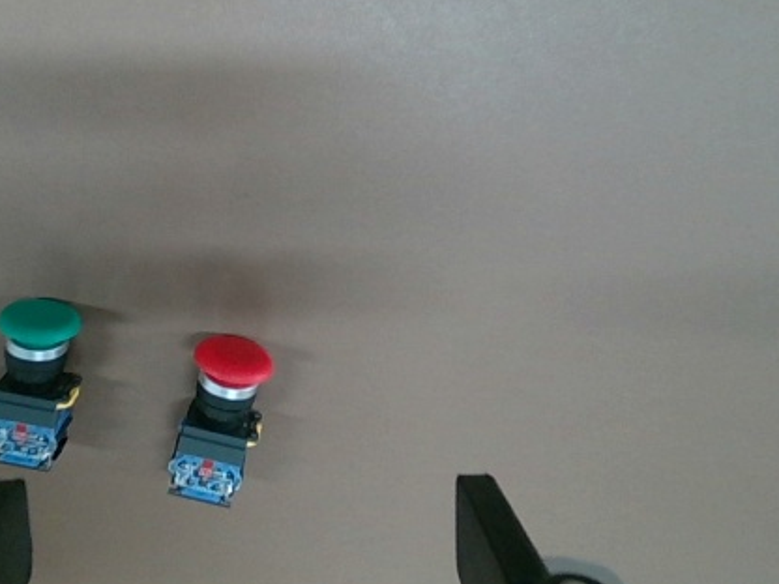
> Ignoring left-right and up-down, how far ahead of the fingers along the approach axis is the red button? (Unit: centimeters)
18 centimeters.
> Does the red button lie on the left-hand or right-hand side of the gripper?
Left, I think.
